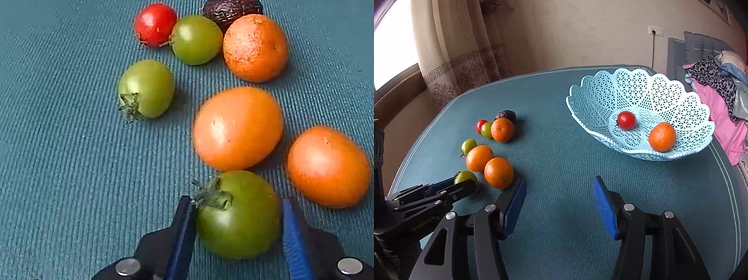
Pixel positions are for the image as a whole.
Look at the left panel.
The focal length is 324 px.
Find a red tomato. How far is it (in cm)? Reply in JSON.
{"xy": [156, 23], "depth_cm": 18.2}
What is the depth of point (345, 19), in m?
0.28
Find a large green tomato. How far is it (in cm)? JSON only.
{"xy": [238, 213], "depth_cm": 11.2}
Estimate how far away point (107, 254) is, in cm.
11.8
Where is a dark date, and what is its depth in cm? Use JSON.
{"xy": [232, 8], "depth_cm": 19.3}
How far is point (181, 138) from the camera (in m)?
0.16
